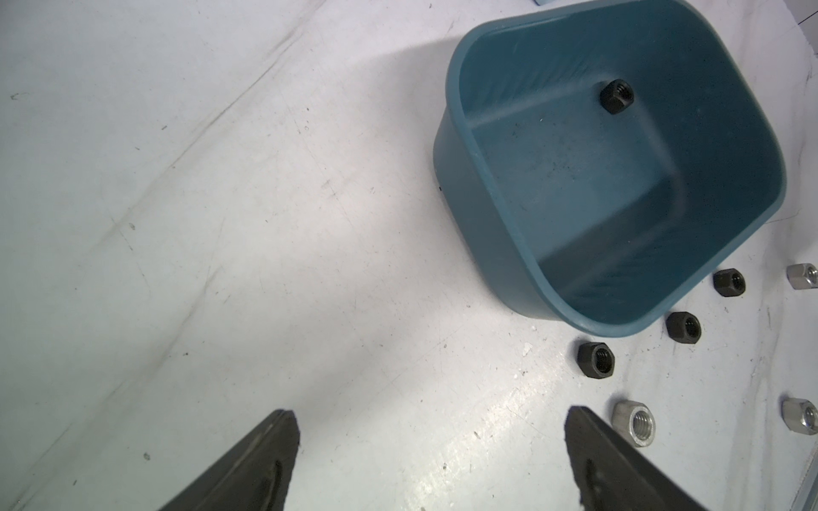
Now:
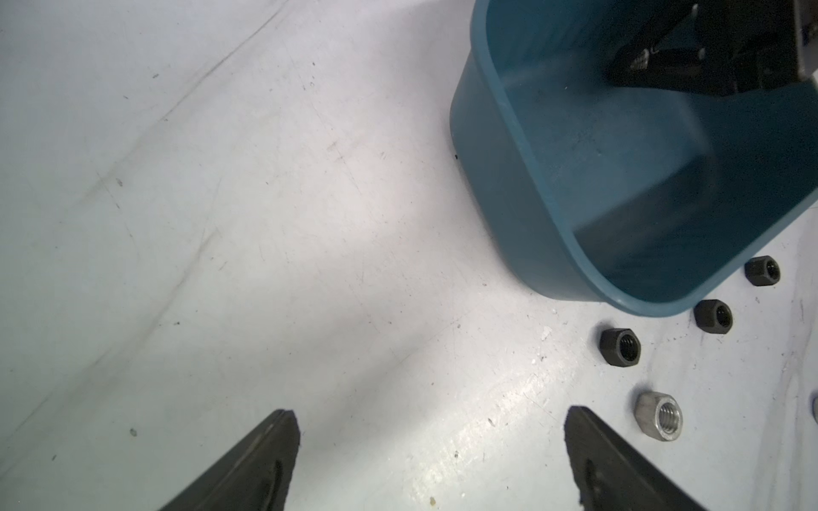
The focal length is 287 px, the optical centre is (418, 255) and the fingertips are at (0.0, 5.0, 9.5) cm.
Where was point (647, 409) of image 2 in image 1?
[622, 418]
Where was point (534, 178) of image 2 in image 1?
[502, 219]
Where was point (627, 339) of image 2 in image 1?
[602, 352]
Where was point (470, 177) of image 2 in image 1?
[452, 208]
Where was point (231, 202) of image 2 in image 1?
[234, 239]
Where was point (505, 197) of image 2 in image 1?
[482, 231]
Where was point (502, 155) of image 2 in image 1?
[476, 196]
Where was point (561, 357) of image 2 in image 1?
[541, 372]
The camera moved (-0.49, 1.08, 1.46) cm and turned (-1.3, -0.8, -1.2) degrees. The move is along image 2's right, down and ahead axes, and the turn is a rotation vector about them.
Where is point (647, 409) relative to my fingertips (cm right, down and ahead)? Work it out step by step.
Match in image 1: (622, 418)
Lens distortion: small
With the camera's turn undone = (622, 418) rotated by (1.3, 0.8, 1.2) degrees = (622, 415)
Disparity in x = 622 - 647 = -25 px
Pixels from centre = 622 - 418 = 204 px
Depth = (focal length * move right - pixels from centre * move ahead) / disparity = (287 * (-0.49) - 204 * 1.46) / (-25) = (-140.63 - 297.84) / (-25) = -438.47 / (-25) = 17.5 cm
Right of the camera ≈ 14.0 cm
Down from the camera ≈ 8.8 cm
Offset = (right, down, depth) - fingertips = (14.0, 8.8, 17.5) - (0.0, 5.0, 9.5) = (14.0, 3.8, 8.0) cm
Is that point where the fingertips would close? no
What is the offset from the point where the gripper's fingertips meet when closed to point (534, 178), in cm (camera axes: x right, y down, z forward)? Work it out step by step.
Match in image 1: (502, 219)
Lens distortion: small
With the camera's turn undone = (502, 219) rotated by (1.3, 0.8, 1.2) degrees = (507, 214)
Disparity in y = 214 - 178 = 36 px
Pixels from centre = 214 - 255 = -41 px
Depth = (focal length * move down - pixels from centre * move ahead) / disparity = (287 * 1.08 - (-41) * 1.46) / 36 = (309.96 - (-59.86)) / 36 = 369.82 / 36 = 10.3 cm
Right of the camera ≈ 4.2 cm
Down from the camera ≈ -2.6 cm
Offset = (right, down, depth) - fingertips = (4.2, -2.6, 10.3) - (0.0, 5.0, 9.5) = (4.2, -7.6, 0.8) cm
Is that point where the fingertips would close? no
